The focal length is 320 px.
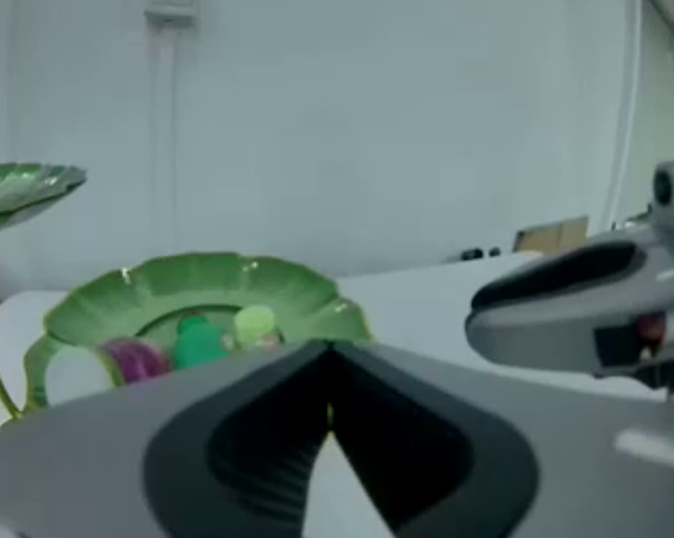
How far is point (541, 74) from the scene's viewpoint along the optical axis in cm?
80.8

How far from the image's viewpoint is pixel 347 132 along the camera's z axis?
0.621 metres

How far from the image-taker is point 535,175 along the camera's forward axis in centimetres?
97.7

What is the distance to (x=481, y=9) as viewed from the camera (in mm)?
619

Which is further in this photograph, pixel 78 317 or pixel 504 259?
pixel 504 259

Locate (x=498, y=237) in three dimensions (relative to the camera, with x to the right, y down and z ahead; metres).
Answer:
(0.524, -0.084, 1.003)

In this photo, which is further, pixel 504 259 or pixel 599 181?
pixel 599 181

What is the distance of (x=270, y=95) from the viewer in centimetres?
52.3

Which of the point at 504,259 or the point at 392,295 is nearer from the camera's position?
the point at 392,295

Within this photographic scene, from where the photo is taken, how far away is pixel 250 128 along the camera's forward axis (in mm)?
536

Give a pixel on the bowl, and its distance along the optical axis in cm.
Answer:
(197,293), 25.1 cm

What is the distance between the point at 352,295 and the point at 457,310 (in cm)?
18.4

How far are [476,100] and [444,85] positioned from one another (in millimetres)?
125

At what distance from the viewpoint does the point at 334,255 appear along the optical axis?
74.0cm

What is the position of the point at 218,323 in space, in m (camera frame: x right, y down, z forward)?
(-0.084, 0.042, 0.231)

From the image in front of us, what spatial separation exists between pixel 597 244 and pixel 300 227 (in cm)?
56.3

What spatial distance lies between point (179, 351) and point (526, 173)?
110.5 centimetres

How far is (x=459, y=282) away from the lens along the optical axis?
0.649 meters
